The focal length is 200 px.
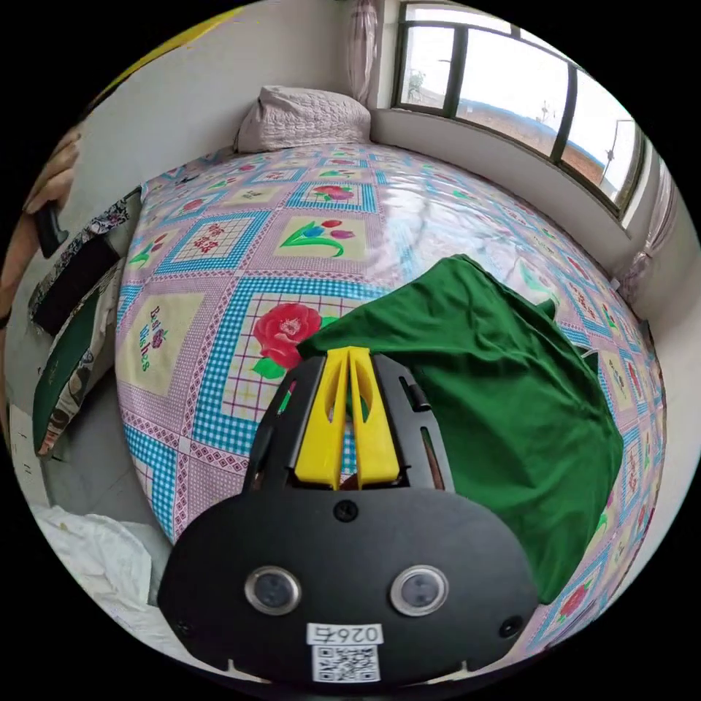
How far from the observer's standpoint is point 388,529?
0.040 m

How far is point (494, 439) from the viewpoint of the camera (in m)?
0.195

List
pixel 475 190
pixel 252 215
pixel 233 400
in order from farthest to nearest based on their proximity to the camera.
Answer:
1. pixel 475 190
2. pixel 252 215
3. pixel 233 400

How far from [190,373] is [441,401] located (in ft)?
1.073

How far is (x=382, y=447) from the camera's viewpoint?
0.068 meters

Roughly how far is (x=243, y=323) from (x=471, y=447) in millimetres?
334

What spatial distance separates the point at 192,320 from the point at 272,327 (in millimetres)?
148

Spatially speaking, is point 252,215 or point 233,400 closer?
point 233,400

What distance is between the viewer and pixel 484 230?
47.4 cm

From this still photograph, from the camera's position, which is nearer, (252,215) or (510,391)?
(510,391)

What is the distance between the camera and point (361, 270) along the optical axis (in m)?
0.330

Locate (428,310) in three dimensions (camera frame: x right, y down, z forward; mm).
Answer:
(111, -66, 282)

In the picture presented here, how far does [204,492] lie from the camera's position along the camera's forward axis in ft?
0.555

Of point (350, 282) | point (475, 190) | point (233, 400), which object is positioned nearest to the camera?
point (233, 400)

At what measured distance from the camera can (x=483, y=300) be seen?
0.300m

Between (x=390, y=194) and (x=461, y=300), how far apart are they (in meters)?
0.484

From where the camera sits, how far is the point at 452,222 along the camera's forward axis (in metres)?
0.466

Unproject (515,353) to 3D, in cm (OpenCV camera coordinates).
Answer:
(24.2, -0.4, 24.9)

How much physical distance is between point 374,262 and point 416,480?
352mm

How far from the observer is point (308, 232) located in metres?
0.387

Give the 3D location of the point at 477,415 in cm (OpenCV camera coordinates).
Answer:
(14.8, 6.9, 21.0)
